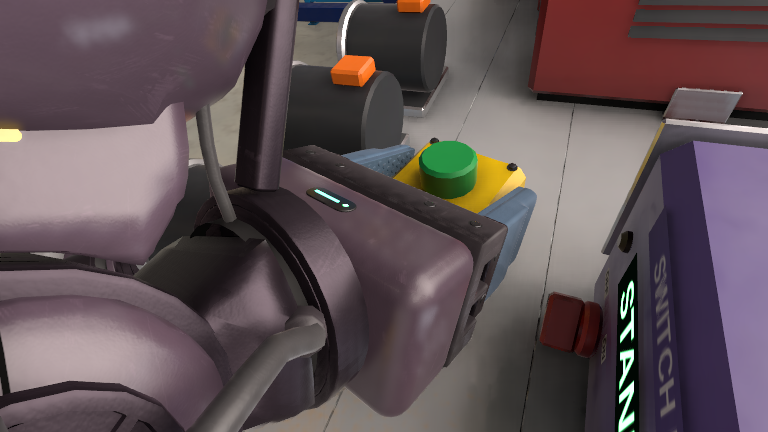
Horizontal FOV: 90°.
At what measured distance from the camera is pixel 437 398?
0.207 metres

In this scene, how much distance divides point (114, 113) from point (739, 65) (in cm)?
40.3

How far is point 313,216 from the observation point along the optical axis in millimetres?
101

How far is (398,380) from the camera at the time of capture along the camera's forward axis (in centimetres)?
10.5

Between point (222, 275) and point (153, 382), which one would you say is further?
point (222, 275)

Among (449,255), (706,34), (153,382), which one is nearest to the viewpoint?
(153,382)

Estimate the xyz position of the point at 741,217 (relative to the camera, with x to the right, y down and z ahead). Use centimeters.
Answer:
(11.1, 0.0, 11.9)

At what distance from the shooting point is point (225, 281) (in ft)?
0.272

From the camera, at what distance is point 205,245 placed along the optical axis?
10.4cm

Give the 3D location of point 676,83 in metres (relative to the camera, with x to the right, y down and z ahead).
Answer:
(0.243, -0.110, 0.317)

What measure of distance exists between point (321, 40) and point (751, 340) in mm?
2961

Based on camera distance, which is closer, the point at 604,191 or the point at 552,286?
the point at 552,286

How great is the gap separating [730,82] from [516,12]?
30.5 cm

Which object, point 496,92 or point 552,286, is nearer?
point 552,286

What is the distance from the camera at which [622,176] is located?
11.78 inches

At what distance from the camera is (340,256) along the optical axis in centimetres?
9.8

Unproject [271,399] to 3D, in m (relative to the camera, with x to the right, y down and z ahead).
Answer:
(-0.025, 0.041, 0.085)

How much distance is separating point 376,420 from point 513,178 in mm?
145

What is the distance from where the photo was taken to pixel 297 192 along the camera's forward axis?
0.411 feet

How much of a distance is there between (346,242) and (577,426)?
0.168 metres

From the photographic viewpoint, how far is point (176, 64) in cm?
6.5

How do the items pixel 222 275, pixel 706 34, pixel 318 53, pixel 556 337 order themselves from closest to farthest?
pixel 222 275 → pixel 556 337 → pixel 706 34 → pixel 318 53
